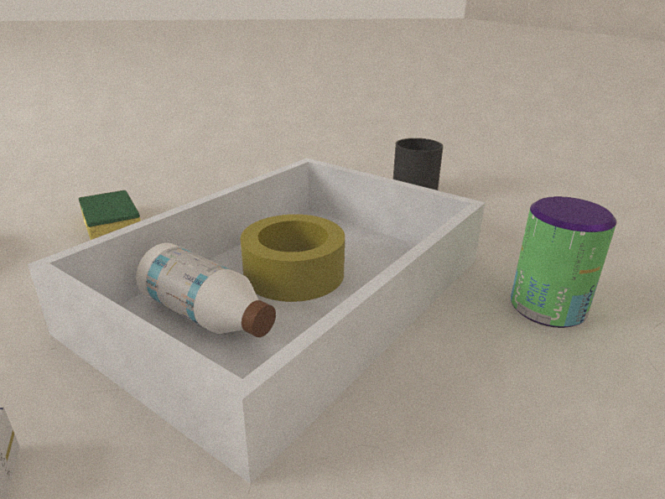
Report the depth value at the can at (561,260). Give it in inches.
=> 17.6
quick check: the sponge at (107,212) or the bottle at (203,291) closer to cam?
=> bottle
Could you figure out which of the spot at (373,337) and the spot at (291,168) is farther away?
=> spot at (291,168)
From this vantage point, how far off is the spot at (659,71) (inches)?
=> 78.0
What depth would a depth sensor at the camera report for the spot at (182,395) (inches)?
=> 13.3
Work out how far the spot at (337,289) is from the camera's viewpoint. Give it in inches.
=> 20.9
Find the distance between the bottle at (203,291) and the sponge at (107,212). Give it in inches.
=> 10.9
